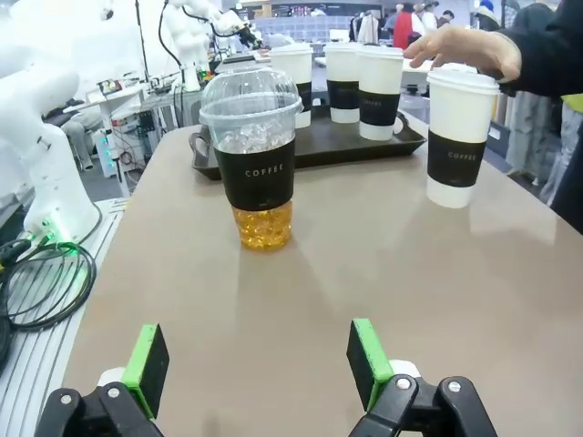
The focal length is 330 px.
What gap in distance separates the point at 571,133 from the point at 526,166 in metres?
0.983

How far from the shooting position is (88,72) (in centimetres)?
175.1

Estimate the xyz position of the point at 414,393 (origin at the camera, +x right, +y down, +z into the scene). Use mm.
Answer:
(35, 48, 82)

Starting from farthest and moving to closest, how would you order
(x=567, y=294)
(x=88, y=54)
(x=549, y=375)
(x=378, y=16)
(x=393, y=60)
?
(x=378, y=16)
(x=88, y=54)
(x=393, y=60)
(x=567, y=294)
(x=549, y=375)

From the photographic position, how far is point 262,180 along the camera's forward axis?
0.286m

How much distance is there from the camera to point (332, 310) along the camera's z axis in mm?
268

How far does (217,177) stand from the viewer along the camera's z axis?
480 millimetres

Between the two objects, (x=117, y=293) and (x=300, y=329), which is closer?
(x=300, y=329)

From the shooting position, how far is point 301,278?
0.304 meters

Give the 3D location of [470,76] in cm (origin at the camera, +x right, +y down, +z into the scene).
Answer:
(19.5, -16.5, 29.9)

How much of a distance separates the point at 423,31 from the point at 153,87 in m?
4.542

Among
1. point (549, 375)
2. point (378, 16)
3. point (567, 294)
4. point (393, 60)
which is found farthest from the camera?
point (378, 16)

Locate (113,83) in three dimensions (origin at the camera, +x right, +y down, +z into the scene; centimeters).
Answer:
(-122.4, -98.4, 188.6)

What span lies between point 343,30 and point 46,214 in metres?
6.301

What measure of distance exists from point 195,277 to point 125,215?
0.194m

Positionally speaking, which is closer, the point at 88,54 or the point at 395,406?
the point at 395,406

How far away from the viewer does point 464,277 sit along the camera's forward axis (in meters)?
0.285

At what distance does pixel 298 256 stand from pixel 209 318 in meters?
0.110

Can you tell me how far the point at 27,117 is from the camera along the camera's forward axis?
0.455 meters

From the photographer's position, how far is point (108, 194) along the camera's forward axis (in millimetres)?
2484

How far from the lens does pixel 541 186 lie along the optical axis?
7.241 ft

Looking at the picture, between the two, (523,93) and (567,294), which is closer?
(567,294)

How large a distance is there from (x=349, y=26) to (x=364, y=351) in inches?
261.92
